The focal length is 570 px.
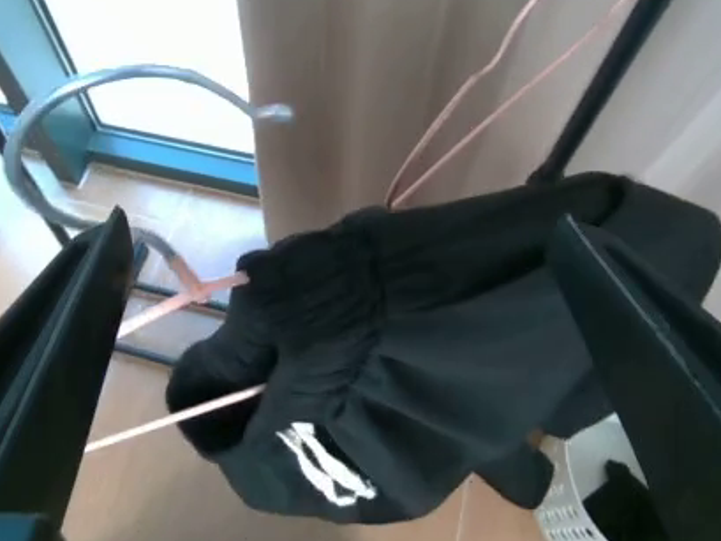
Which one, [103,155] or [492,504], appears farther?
[103,155]

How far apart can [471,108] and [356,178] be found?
24.8 centimetres

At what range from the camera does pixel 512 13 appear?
0.707 m

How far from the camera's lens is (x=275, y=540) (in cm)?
117.9

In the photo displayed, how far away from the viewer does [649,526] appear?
3.877 feet

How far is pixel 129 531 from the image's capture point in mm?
1152

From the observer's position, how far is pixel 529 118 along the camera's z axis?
86.4 cm

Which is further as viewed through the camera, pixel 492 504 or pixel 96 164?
pixel 96 164

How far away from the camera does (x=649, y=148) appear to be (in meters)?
0.838

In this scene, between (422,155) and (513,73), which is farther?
(422,155)

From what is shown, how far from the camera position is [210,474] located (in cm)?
122.1

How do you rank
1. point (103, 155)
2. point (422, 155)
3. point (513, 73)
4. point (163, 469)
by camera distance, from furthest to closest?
point (103, 155) > point (163, 469) > point (422, 155) > point (513, 73)

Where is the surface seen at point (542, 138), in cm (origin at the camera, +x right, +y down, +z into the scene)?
(27.5, -20.3, 90.8)

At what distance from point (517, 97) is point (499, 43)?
0.243 feet

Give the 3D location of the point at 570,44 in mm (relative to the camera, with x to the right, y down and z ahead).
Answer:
(254, -277, 726)

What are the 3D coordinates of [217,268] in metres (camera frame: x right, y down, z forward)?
(-0.367, -0.005, 1.429)

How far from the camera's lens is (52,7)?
1201mm

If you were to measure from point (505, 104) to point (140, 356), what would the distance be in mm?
994

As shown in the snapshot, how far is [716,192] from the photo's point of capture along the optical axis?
903 mm

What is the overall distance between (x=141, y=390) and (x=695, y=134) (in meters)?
1.167

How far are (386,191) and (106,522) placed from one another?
900 millimetres

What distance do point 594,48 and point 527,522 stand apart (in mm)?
948

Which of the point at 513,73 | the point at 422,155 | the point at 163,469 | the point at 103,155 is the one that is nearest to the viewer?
the point at 513,73
